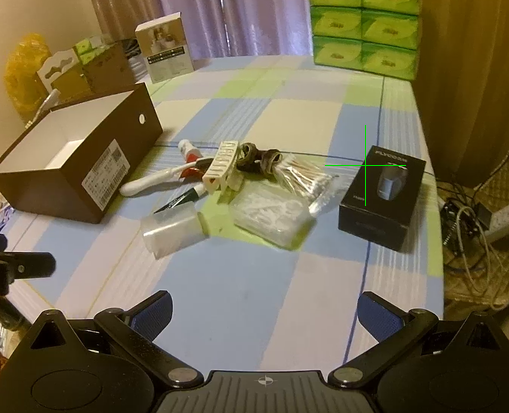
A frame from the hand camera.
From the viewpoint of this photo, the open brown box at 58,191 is 14 inches away.
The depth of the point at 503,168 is 23 inches.
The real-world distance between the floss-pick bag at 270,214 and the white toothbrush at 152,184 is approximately 8 inches.
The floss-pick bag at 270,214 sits 13 inches from the camera.
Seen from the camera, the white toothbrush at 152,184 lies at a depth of 16 inches.
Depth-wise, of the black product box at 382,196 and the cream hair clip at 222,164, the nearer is the black product box.
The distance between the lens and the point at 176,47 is 27 inches.
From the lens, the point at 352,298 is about 11 inches away.
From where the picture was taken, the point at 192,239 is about 14 inches away.
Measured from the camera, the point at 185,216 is 14 inches away.
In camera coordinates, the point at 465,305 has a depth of 21 inches.
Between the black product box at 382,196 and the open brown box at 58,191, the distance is 17 inches.
